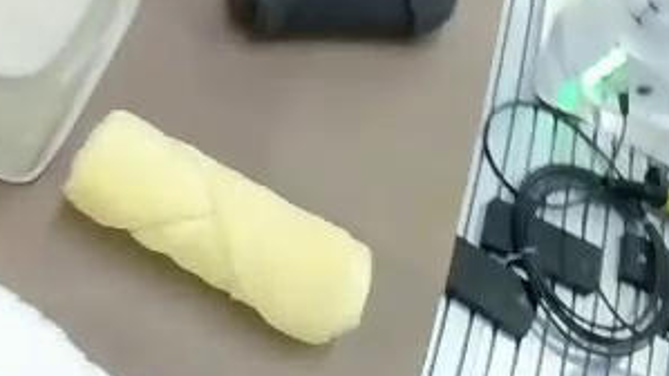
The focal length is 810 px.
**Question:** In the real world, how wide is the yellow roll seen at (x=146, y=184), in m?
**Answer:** 0.074 m

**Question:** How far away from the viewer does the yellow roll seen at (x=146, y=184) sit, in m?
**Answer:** 0.540 m

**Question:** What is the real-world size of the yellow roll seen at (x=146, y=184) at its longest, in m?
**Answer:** 0.220 m

